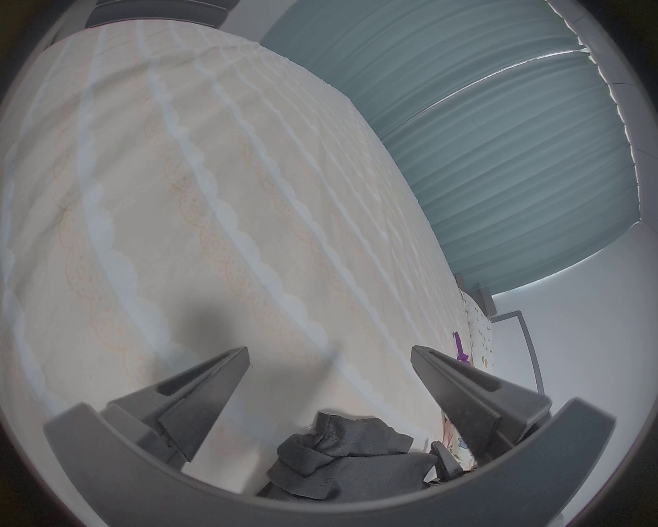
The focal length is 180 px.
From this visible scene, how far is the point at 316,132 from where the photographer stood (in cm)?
26.5

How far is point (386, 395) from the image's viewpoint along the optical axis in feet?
0.562

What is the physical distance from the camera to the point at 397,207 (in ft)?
1.586

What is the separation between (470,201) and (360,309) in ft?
4.816

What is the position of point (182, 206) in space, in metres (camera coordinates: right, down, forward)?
(-0.093, -0.037, 0.091)

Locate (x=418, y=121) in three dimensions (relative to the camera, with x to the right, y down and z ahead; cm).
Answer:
(64.4, -99.8, 95.5)

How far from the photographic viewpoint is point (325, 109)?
0.371 m

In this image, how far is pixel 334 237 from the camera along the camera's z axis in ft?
0.652

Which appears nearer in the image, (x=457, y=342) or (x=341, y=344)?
(x=341, y=344)

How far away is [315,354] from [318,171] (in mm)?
217

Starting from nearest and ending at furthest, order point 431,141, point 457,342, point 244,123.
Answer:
point 244,123, point 457,342, point 431,141

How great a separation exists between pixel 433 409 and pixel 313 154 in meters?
0.503

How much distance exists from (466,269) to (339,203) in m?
1.695

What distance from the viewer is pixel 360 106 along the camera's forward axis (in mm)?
1055

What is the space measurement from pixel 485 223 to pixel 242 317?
1.672 meters

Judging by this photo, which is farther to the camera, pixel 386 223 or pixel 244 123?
pixel 386 223

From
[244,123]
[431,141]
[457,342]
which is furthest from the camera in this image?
[431,141]

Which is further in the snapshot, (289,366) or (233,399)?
(289,366)

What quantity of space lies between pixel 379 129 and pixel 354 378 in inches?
59.24

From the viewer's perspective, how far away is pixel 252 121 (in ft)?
0.524

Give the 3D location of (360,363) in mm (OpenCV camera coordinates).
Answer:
(32, 98, 160)

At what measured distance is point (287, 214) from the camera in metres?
0.157

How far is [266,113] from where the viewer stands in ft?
0.601
